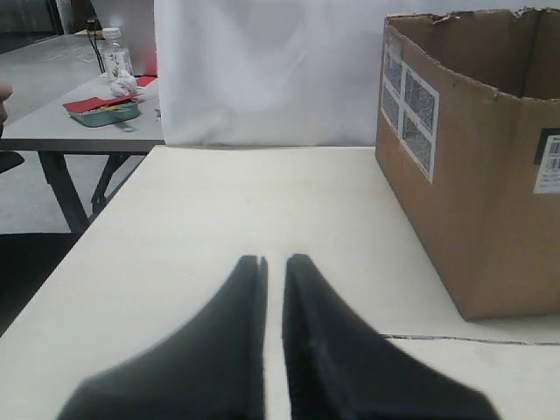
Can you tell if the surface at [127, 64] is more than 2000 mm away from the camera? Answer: No
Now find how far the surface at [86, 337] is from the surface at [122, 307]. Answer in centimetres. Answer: 4.0 cm
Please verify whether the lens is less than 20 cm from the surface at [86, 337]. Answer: No
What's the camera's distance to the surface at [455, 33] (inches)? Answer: 22.4 in
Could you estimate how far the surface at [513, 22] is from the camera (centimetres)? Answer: 56.5 cm
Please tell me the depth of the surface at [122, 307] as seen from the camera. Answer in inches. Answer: 15.9 in
